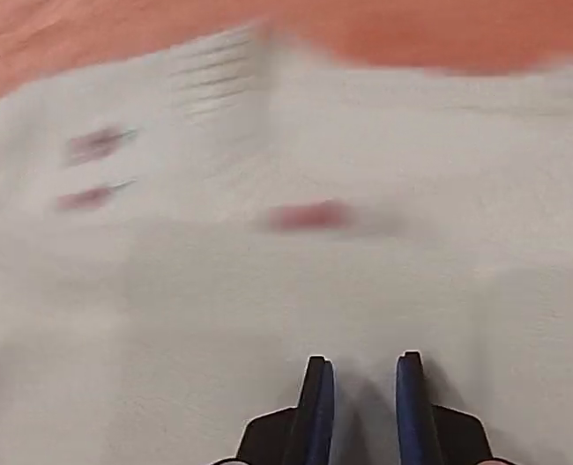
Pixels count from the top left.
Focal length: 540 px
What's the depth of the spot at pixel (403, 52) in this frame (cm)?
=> Approx. 23.3 centimetres
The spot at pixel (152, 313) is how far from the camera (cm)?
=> Approx. 16.4 centimetres
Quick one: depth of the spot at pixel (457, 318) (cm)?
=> Approx. 13.7 centimetres
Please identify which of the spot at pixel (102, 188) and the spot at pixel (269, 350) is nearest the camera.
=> The spot at pixel (269, 350)
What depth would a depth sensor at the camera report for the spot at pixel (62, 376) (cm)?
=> Approx. 15.9 centimetres
